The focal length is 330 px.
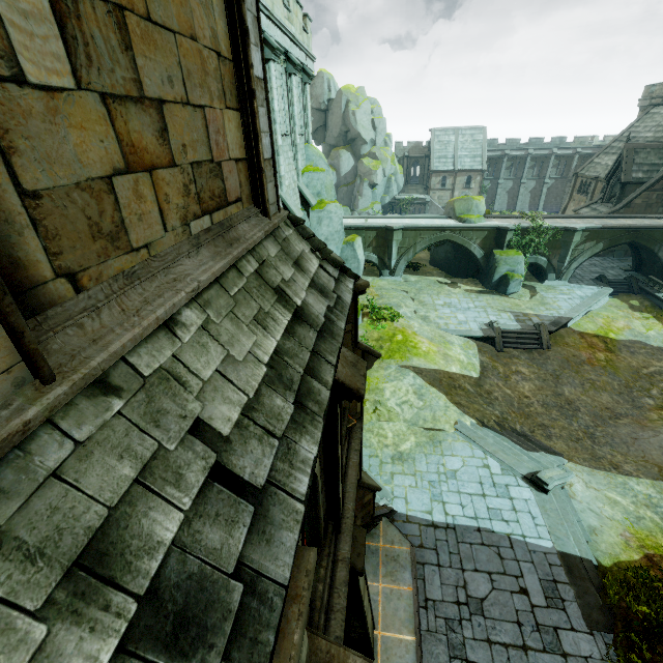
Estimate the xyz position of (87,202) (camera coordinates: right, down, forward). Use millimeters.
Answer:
(-1524, -805, 2070)

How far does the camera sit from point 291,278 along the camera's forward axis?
4.51 metres

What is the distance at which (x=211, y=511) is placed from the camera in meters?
2.01

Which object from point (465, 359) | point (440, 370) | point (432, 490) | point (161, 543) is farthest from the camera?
point (465, 359)

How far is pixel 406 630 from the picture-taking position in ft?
29.3

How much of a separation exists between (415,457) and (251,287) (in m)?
12.8

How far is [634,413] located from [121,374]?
2369 cm

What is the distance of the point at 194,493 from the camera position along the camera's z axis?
2.00 metres

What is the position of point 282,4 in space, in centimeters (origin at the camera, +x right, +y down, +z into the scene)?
(-194, -1289, 1307)

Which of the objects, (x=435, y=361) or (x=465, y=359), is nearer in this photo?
(x=435, y=361)

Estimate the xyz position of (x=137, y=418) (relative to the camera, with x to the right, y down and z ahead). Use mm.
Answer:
(-1148, 511, 1959)

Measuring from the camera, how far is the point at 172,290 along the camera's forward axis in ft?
8.79

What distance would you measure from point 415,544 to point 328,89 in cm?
6440

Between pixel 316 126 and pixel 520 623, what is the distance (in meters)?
66.0

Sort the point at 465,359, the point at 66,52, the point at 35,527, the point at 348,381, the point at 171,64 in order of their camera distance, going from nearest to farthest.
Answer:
the point at 35,527 < the point at 66,52 < the point at 171,64 < the point at 348,381 < the point at 465,359

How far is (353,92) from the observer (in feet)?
172

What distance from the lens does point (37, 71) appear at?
5.72ft

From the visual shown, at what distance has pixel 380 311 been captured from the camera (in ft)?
79.1

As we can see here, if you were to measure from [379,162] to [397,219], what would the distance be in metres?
27.7

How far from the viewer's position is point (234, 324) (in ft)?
10.1

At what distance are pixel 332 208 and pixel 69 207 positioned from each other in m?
17.2

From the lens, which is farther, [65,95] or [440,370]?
[440,370]

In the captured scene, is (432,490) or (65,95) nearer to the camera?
(65,95)
